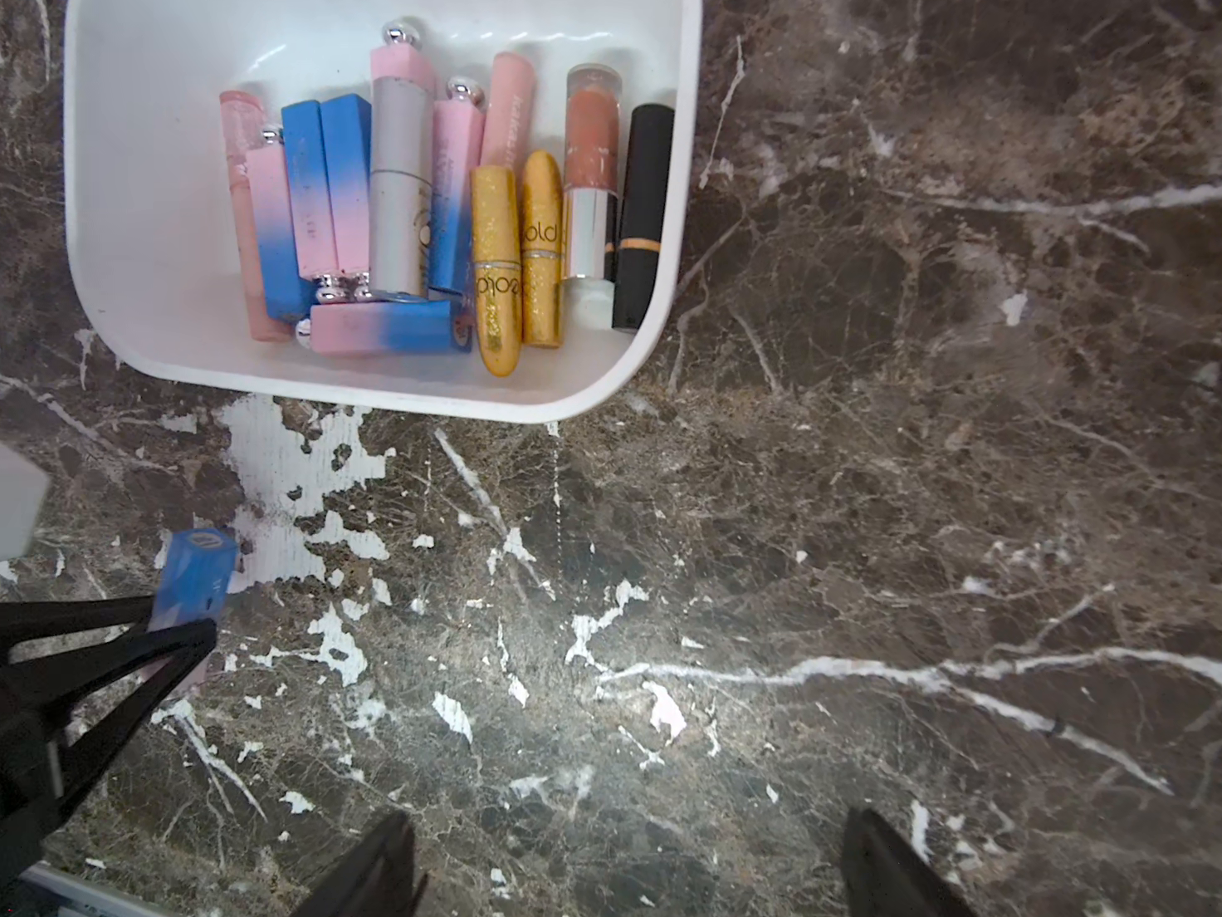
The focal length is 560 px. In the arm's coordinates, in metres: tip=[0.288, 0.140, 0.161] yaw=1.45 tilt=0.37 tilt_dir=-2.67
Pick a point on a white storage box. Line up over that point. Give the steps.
White storage box: at (129, 254)
Going straight down, the gripper lands at: (704, 535)
Gap right in the image ≈ -0.245 m
Gap up in the image ≈ 0.110 m
Image right, in the arm's axes = (cos(yaw), sin(yaw)) = (cos(1.45), sin(1.45)) = (0.121, 0.993)
Image up, in the arm's axes = (-sin(yaw), cos(yaw)) = (-0.993, 0.121)
Move = gap right * image right + gap up * image up = -0.245 * (0.121, 0.993) + 0.110 * (-0.993, 0.121) = (-0.139, -0.230) m
Target = tip + move = (0.288, 0.140) + (-0.139, -0.230) = (0.149, -0.090) m
Length of the move = sqrt((-0.139)^2 + (-0.230)^2) = 0.269 m
Already lined up (within 0.02 m)? 0.269 >= 0.02, so no
